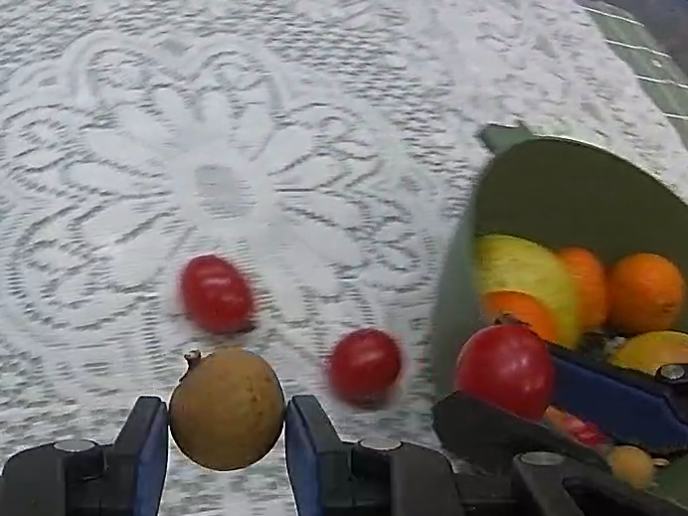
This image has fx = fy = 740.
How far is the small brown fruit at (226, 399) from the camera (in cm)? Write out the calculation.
Actual span ≈ 2.6 cm
Edges: (226, 347), (226, 470)
Apparent span = 470 - 347 = 123 px
Depth = focal length · actual span / apparent span = 740 · 2.6 / 123 = 15.6 cm
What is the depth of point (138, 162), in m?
0.363
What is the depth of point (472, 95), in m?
0.492
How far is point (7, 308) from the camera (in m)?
0.295
